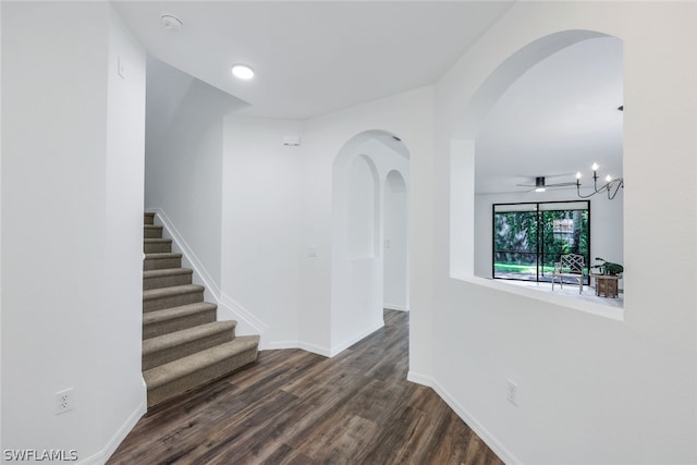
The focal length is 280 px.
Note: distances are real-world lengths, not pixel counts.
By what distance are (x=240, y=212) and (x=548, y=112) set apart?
375cm

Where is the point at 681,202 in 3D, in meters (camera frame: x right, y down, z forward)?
(1.10, -0.10, 0.94)

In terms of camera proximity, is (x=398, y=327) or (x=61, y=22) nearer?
(x=61, y=22)

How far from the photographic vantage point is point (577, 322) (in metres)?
1.29

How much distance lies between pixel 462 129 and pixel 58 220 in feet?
8.78

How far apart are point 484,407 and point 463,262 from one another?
103 cm

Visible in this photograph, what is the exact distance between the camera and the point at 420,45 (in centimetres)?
202

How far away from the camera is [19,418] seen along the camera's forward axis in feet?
4.73

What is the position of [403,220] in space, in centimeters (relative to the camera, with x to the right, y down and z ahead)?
(98, -21, 505)

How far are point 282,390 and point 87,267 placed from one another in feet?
5.60

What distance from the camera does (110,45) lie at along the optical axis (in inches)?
65.9

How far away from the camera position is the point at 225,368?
2.73 m

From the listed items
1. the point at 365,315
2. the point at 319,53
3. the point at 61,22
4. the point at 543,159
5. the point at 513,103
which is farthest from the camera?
the point at 543,159

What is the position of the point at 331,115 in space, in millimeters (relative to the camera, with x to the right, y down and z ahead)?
(-190, -1309, 3197)

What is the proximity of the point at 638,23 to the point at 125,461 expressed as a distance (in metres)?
3.26

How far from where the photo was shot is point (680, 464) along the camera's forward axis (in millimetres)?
942

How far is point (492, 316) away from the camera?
1.84m

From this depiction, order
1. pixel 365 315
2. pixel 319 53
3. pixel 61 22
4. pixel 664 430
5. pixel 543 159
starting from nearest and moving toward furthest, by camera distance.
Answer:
1. pixel 664 430
2. pixel 61 22
3. pixel 319 53
4. pixel 365 315
5. pixel 543 159

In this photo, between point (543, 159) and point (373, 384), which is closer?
point (373, 384)

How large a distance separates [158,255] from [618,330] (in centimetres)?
415

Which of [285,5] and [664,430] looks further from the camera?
[285,5]

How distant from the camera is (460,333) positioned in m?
2.17

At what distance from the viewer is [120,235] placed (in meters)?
1.82
